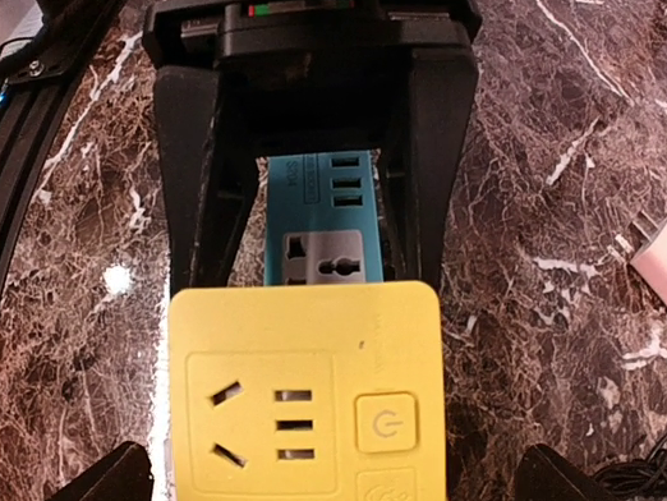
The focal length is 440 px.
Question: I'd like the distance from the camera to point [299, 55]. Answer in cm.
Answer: 10.9 centimeters

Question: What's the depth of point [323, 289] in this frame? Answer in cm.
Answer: 9.1 centimeters

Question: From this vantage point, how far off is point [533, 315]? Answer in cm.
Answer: 20.1 centimeters

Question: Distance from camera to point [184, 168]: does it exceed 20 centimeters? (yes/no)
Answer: no

